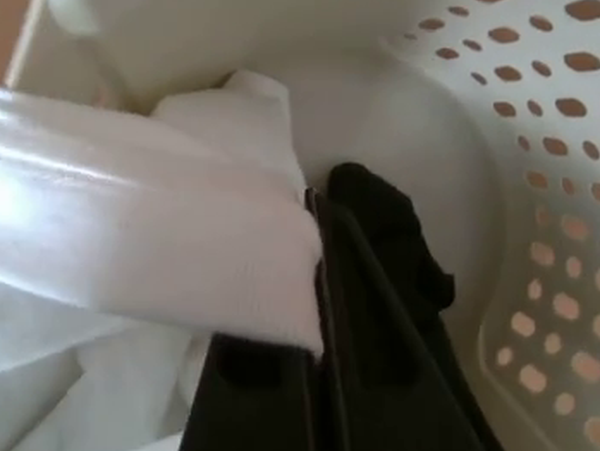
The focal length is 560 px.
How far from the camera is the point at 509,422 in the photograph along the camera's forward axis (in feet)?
1.329

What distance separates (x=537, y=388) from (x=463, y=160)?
17.4 centimetres

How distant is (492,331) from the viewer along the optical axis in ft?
1.470

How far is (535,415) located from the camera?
1.328 ft

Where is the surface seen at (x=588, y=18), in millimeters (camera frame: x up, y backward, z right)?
(107, -301, 148)

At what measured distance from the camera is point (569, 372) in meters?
0.408

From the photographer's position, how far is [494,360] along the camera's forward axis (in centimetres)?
43.9

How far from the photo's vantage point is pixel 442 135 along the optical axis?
426 mm

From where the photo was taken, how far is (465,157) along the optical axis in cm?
43.2

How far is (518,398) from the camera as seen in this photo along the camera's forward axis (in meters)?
0.416

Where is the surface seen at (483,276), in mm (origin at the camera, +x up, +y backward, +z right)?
(-40, -451, 144)

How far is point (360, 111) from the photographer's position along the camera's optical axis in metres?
0.410

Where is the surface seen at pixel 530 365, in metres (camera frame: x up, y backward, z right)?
(-0.105, -0.425, 0.170)
